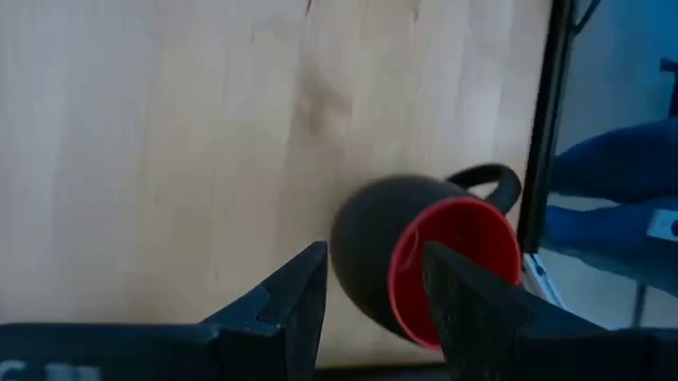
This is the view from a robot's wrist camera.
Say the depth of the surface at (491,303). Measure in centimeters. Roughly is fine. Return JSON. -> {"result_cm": 7}
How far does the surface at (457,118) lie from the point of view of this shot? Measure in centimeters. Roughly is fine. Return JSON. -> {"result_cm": 30}
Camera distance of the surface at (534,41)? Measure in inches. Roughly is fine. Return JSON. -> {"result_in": 13}
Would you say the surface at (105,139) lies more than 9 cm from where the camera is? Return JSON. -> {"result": true}
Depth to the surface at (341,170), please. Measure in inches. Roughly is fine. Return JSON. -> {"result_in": 11}
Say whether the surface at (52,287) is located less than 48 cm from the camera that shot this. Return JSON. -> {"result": true}
